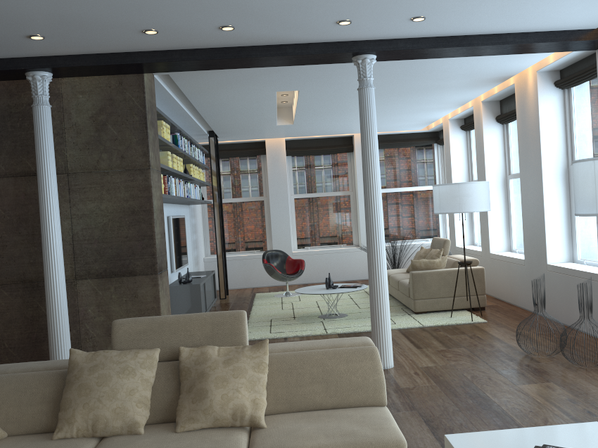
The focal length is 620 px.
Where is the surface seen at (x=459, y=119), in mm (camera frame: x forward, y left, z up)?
(11331, -2937, 1902)

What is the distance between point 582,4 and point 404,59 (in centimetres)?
164

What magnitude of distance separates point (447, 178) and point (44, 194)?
25.9 feet

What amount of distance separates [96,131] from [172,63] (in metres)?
1.02

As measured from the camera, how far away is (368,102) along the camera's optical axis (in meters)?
5.71

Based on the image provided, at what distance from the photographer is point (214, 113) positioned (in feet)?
29.8

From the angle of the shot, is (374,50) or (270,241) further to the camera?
(270,241)

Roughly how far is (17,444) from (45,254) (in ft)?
8.63

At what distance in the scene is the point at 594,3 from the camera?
4888mm

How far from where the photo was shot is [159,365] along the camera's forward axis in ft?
11.8

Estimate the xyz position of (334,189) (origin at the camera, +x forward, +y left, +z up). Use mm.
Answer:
(13185, -753, 729)

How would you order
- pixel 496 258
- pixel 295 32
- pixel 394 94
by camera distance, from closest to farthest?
pixel 295 32
pixel 394 94
pixel 496 258

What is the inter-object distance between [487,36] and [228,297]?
729 cm

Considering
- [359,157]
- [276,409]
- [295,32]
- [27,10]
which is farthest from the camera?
[359,157]

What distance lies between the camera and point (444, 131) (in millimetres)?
11645

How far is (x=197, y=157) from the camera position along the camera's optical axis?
9986 millimetres

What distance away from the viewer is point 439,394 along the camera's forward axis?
16.0ft

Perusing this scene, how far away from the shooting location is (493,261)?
939cm

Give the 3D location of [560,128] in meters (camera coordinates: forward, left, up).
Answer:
(7.46, -3.16, 1.16)

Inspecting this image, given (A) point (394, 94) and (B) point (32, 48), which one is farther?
(A) point (394, 94)

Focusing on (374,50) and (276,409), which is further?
(374,50)

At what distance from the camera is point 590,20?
5.34 meters

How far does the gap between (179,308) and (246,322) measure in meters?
5.08
